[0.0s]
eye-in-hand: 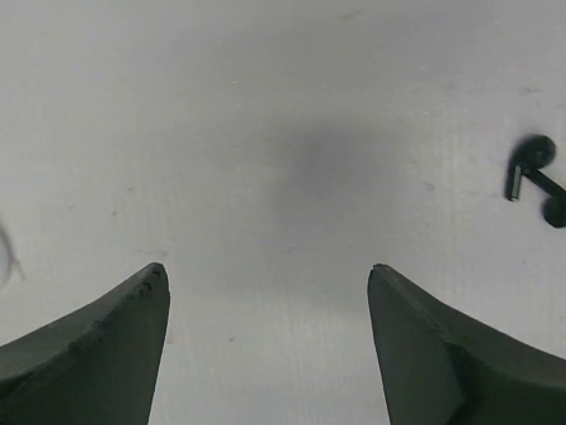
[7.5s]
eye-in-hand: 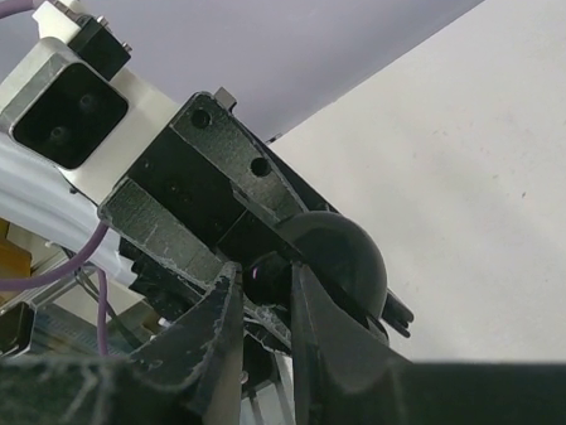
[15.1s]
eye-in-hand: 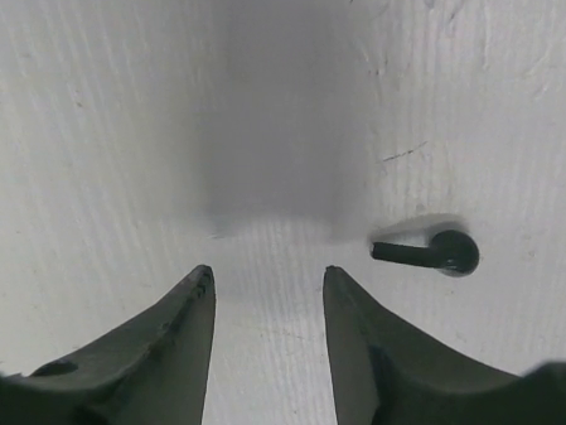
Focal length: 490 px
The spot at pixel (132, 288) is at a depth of 17.8 cm.
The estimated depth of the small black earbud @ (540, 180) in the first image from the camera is 22.9 cm.
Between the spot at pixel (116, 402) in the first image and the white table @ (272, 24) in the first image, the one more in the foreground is the spot at pixel (116, 402) in the first image.
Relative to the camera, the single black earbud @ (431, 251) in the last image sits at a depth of 15.7 cm.
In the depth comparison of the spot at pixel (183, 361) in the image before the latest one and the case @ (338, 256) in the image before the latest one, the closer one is the spot at pixel (183, 361) in the image before the latest one.
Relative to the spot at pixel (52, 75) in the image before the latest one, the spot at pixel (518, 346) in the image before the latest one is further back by 19.3 cm.
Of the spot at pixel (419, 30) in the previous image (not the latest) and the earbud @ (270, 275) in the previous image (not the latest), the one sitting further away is the spot at pixel (419, 30) in the previous image (not the latest).
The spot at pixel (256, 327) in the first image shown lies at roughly 26.9 cm from the camera.
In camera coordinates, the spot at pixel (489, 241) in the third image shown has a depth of 16.0 cm.
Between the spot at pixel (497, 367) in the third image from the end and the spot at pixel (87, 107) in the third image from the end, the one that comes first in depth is the spot at pixel (497, 367) in the third image from the end.
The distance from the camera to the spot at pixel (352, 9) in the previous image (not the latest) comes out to 69.4 cm.
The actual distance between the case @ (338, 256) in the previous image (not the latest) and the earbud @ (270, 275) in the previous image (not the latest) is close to 2.1 cm.
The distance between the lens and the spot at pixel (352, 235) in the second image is 15.1 cm.
